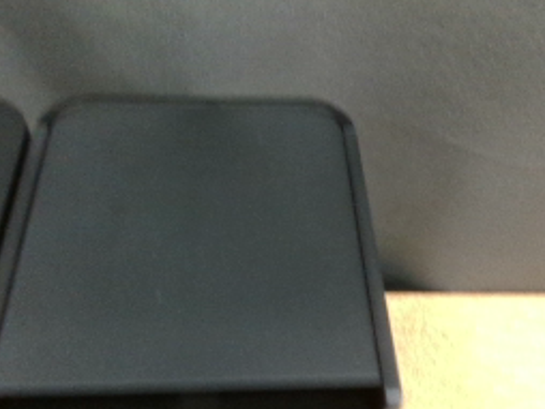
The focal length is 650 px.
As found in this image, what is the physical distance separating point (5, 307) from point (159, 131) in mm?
85

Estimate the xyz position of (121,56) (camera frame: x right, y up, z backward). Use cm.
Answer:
(-8.2, 8.0, -36.1)

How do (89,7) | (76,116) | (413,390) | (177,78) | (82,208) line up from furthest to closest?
(413,390), (177,78), (89,7), (76,116), (82,208)

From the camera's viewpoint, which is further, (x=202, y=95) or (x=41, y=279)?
(x=202, y=95)

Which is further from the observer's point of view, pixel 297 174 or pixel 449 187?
pixel 449 187

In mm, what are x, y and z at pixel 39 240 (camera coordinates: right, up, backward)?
(-75, -12, -213)

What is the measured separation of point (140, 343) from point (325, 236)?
2.74 inches

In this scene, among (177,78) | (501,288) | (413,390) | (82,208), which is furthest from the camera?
(501,288)

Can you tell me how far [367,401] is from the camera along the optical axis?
18.9 centimetres

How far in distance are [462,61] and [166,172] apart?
0.20 metres

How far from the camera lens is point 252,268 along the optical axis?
0.694 feet

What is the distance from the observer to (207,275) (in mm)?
209

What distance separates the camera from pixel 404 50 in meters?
0.37

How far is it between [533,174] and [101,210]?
0.30 m

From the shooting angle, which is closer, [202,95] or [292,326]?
[292,326]

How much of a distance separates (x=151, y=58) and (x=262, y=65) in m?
0.06

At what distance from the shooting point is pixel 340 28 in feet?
1.19

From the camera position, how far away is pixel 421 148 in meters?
0.43

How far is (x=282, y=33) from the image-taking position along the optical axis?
0.36 metres

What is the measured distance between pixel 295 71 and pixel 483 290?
291mm

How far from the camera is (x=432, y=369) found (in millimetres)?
522

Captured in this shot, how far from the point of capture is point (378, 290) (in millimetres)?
209

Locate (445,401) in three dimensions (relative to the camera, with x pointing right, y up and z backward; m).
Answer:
(0.134, -0.153, -0.506)
